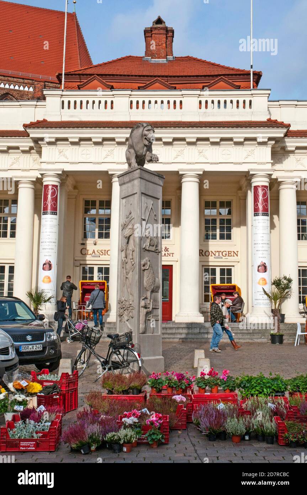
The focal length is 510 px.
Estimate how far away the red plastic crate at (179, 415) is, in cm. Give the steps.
Endpoints: (182, 404), (178, 430)
Physical size ≈ 33.5 cm
Apparent size = √((182 − 178)² + (430 − 404)²) = 26 px
Depth = focal length × physical size / apparent size = 510 × 33.5 / 26 = 657.1 cm
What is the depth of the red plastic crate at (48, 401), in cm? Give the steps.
Endpoints: (37, 400), (62, 400)
Physical size ≈ 35.6 cm
Apparent size = 62 − 37 = 25 px
Depth = focal length × physical size / apparent size = 510 × 35.6 / 25 = 726.2 cm
